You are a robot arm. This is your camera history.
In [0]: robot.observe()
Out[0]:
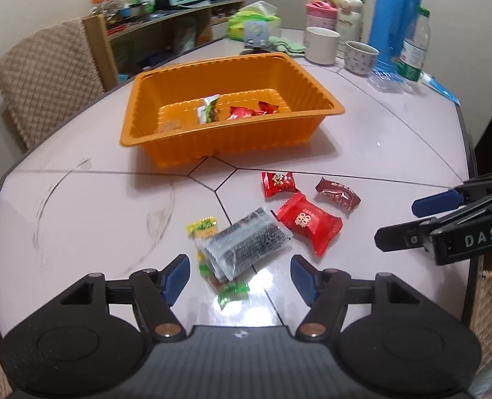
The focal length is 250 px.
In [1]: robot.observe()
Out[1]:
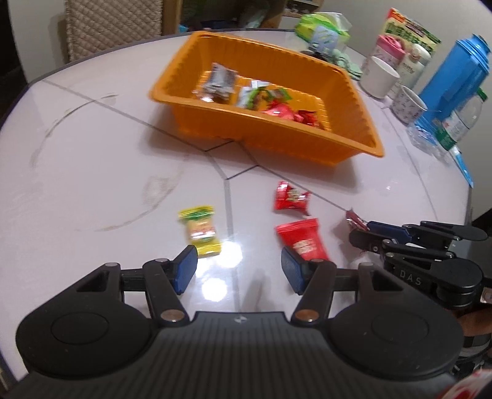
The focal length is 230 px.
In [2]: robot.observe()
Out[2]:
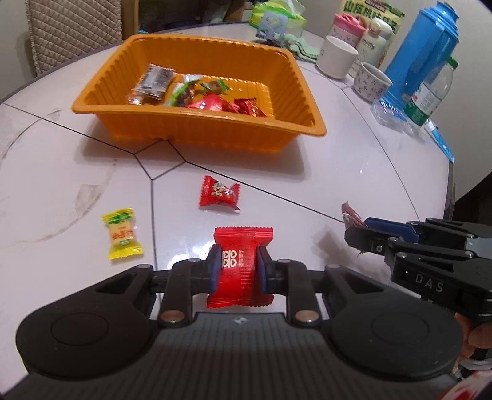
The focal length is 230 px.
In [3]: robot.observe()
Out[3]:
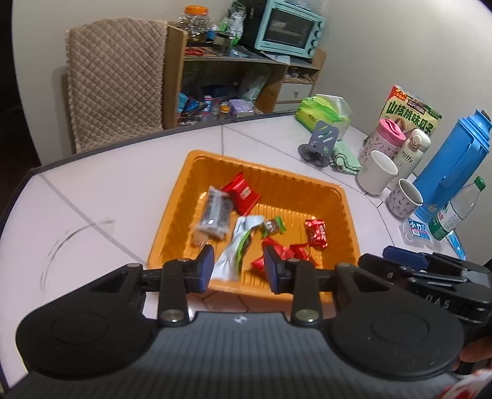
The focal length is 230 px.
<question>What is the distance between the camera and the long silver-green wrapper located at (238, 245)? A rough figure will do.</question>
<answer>307 mm.</answer>
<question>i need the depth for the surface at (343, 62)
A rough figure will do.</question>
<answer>1073 mm.</answer>
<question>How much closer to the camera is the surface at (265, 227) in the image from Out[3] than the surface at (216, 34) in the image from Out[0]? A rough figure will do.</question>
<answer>766 mm.</answer>
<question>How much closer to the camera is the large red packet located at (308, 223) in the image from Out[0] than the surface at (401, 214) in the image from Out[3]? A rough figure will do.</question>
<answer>225 mm.</answer>
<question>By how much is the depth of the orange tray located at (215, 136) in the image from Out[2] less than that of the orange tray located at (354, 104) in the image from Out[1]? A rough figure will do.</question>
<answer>43 mm.</answer>
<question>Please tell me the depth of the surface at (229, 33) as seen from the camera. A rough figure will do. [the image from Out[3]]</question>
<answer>913 mm.</answer>
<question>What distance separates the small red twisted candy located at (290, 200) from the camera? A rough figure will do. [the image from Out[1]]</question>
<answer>236 mm.</answer>
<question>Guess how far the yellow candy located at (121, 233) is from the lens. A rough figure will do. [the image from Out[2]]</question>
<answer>183 mm.</answer>
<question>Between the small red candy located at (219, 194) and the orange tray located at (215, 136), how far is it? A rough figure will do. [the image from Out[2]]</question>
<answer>74 mm.</answer>
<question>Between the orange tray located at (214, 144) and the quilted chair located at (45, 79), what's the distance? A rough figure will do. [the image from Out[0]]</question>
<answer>936 mm.</answer>
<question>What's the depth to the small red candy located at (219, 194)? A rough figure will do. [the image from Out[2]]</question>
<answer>220 mm.</answer>
